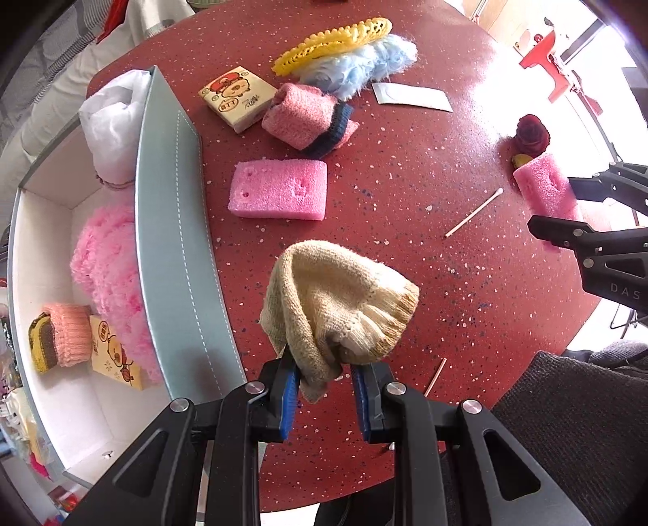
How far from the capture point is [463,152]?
0.643 feet

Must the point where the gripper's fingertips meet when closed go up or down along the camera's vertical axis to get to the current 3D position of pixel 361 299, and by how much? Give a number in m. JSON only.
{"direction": "up", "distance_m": 0.027}

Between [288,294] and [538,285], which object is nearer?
[288,294]

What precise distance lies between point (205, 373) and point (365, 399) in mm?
86

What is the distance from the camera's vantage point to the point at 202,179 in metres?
0.18

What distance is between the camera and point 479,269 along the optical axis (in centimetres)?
18.8

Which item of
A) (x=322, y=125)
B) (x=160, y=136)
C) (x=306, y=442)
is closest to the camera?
(x=160, y=136)

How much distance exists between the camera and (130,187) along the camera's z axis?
0.12m

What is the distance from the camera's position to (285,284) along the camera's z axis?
8.7 cm

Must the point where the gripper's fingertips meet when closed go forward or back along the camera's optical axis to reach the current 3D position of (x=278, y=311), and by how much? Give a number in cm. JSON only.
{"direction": "back", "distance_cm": 3.7}

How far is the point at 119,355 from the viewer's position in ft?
0.47

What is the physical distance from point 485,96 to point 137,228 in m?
0.37

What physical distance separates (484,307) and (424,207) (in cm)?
10.2

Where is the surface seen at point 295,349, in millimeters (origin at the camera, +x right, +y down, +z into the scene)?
(-11, 27, 88)

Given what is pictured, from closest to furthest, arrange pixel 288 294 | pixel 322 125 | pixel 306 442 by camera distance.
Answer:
pixel 288 294 → pixel 322 125 → pixel 306 442

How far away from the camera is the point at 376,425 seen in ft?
0.22

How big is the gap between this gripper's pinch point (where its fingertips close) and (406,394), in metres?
0.06

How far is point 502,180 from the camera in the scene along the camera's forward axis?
196 mm

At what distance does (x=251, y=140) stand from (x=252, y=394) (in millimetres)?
199

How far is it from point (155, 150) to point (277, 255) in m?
0.11

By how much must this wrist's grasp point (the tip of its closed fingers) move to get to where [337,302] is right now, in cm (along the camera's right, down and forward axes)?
(0.4, -2.5, -4.2)

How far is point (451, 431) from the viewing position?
62 mm

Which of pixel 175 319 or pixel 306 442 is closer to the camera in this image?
pixel 175 319

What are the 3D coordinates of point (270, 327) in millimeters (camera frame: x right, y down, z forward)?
(-22, 21, 98)

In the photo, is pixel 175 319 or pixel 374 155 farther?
pixel 374 155

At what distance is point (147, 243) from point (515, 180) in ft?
1.04

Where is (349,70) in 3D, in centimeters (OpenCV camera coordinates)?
(1.8, -16.1, 14.5)
